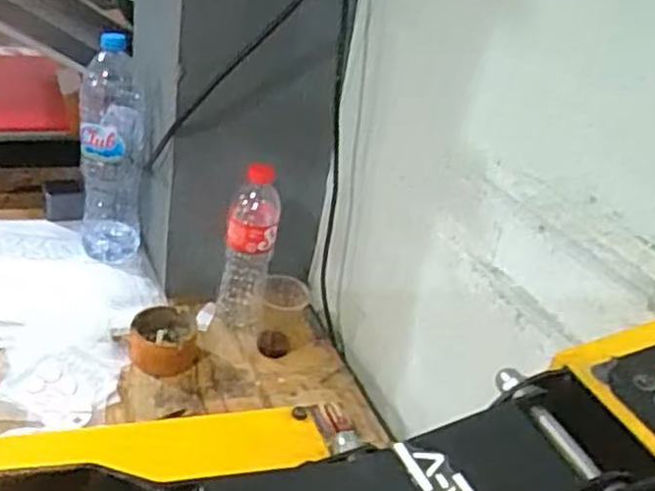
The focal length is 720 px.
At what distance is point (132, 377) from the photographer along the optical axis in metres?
0.844

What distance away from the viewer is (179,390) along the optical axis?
852mm

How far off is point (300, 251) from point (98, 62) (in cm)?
39.9

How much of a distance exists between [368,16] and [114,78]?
0.365m

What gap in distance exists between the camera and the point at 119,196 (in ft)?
3.313

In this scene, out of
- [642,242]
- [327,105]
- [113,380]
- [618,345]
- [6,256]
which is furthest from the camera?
[6,256]

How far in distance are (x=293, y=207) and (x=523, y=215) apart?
44.5 centimetres

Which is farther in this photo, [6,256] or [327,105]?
[6,256]

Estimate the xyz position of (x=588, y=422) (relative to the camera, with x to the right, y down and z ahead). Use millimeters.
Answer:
(159, 109, 464)

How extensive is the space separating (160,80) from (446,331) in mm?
498

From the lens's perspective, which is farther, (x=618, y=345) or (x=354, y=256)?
(x=354, y=256)

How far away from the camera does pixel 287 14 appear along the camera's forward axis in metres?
0.826

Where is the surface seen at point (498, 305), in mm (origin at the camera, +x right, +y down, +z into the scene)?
(164, 58, 721)

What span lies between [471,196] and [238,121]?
0.335 m

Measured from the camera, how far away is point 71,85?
1.413 m

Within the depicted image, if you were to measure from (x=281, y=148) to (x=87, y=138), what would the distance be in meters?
0.264

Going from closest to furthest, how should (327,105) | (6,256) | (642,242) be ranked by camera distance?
1. (642,242)
2. (327,105)
3. (6,256)

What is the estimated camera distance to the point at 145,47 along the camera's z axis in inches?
36.59

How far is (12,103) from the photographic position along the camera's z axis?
144.4cm

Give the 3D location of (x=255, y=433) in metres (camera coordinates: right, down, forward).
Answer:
(-0.060, 0.158, 0.604)

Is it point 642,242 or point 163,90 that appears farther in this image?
point 163,90

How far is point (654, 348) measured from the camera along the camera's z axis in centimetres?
50.9

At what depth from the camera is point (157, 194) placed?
99.2 cm
